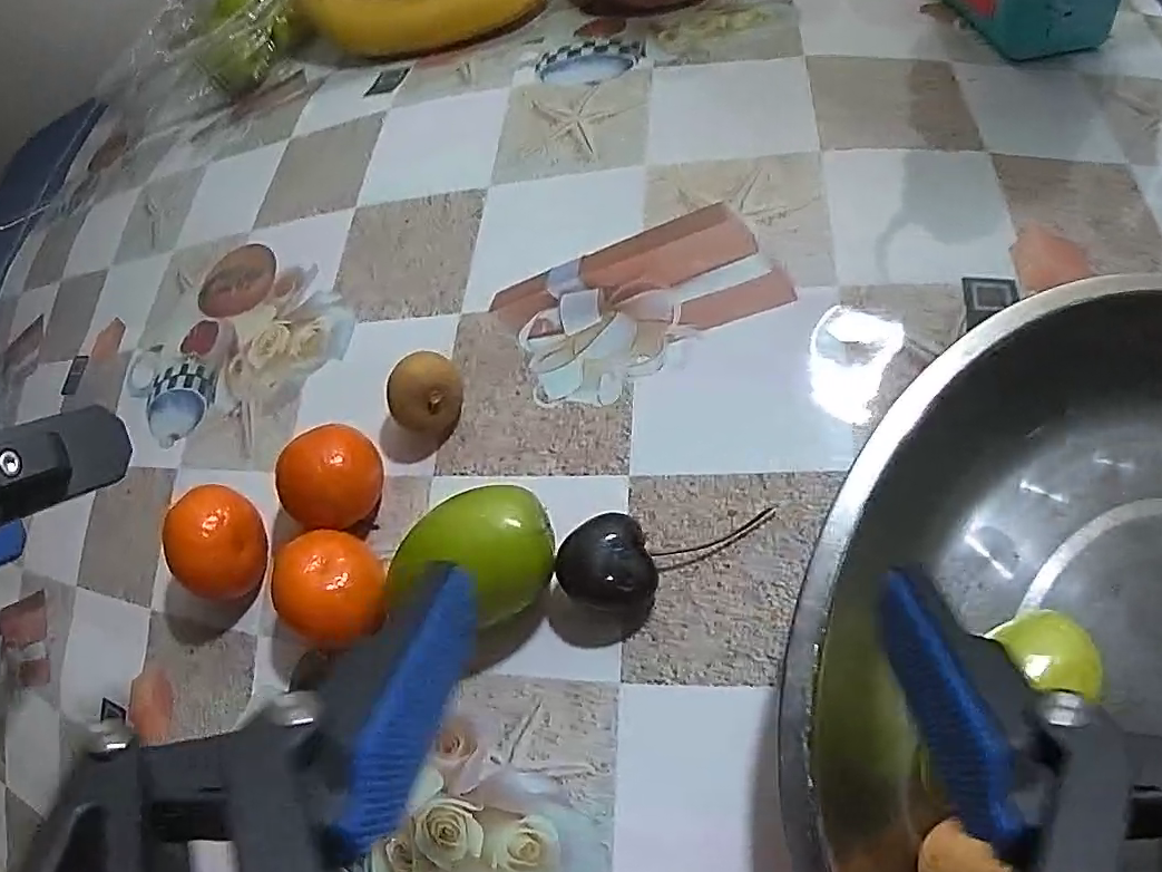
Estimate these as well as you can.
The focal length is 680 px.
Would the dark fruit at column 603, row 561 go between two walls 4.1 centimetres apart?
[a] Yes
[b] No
[a]

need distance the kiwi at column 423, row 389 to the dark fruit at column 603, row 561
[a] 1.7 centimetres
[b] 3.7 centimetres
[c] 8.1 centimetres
[c]

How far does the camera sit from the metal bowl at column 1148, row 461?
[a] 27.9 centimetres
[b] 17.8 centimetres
[b]

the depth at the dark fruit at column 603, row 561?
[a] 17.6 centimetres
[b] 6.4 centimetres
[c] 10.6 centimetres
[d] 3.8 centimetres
[a]

